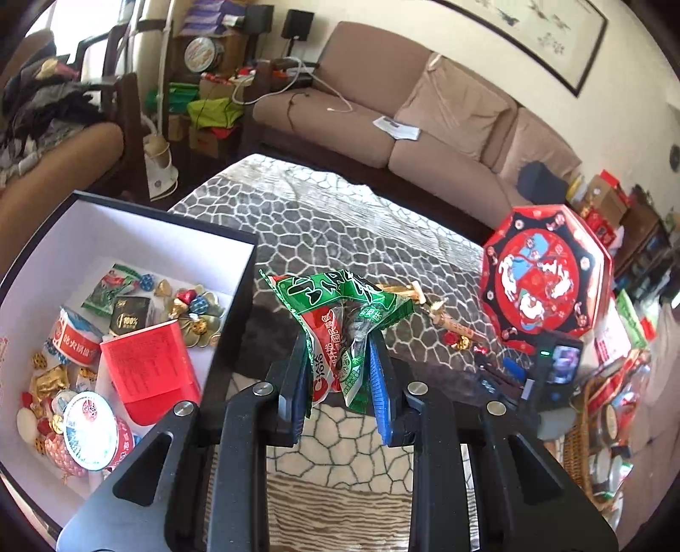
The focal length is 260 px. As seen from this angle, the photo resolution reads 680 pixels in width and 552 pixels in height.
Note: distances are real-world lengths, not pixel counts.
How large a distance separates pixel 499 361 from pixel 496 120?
144.7 cm

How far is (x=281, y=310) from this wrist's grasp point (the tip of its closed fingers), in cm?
21.7

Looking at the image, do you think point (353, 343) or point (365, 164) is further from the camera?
point (365, 164)

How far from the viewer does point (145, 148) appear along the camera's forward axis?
0.789 meters

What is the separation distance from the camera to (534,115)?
1.083 meters

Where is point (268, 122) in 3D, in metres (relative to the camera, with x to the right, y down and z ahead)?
(-0.290, -0.631, 0.939)

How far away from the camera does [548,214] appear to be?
0.321 meters

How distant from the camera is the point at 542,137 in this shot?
3.497 ft

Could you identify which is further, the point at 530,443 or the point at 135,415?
the point at 135,415

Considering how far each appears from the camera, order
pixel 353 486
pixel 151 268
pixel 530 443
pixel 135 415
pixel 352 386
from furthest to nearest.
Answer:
pixel 151 268 → pixel 353 486 → pixel 135 415 → pixel 352 386 → pixel 530 443

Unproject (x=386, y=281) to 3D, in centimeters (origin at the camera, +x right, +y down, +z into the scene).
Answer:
(7.9, 1.3, 42.7)

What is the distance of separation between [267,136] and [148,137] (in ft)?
1.828

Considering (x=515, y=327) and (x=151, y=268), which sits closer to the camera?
(x=151, y=268)

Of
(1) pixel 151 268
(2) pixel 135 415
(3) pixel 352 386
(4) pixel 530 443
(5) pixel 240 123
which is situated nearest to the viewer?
(4) pixel 530 443

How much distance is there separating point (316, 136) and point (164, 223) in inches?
34.21

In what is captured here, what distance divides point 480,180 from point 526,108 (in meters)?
0.869

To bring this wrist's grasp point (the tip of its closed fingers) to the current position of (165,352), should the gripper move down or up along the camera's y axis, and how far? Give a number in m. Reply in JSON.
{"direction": "down", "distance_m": 0.031}

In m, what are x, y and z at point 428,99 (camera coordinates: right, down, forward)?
(0.477, -0.918, 1.107)

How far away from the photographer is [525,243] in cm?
37.0

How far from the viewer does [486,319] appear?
17.57 inches

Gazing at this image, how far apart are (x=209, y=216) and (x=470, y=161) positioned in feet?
4.204

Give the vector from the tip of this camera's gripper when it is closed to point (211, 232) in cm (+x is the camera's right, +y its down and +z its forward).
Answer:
(-12.7, -7.6, 10.9)

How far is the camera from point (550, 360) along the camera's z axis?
0.200m

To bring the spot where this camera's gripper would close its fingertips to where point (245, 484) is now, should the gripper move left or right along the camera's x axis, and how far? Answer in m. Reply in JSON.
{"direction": "left", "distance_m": 0.019}

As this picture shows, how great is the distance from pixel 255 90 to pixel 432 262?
1.041 m

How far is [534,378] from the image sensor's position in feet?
0.689

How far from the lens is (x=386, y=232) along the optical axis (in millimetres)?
514
